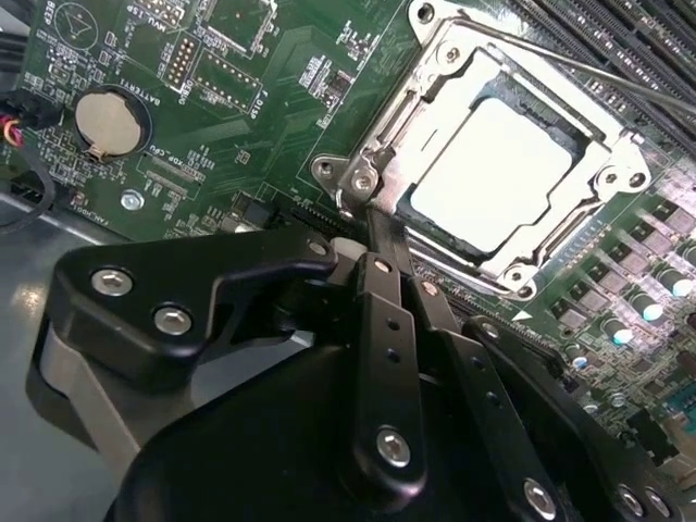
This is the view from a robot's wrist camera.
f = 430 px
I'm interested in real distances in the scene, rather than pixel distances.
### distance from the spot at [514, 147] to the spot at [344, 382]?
100 millimetres

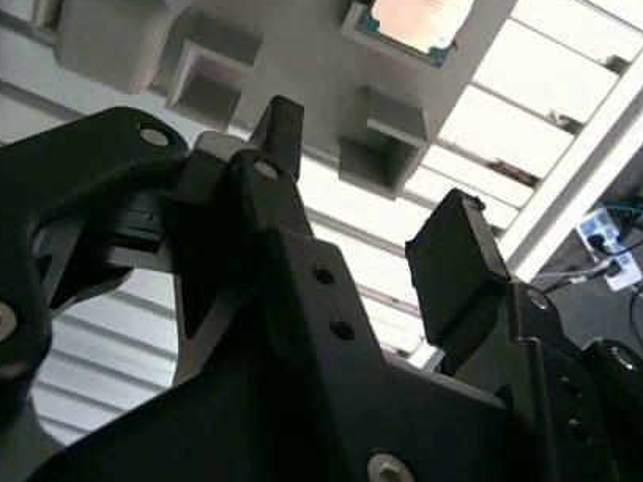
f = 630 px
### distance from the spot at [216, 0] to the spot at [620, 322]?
1478 millimetres

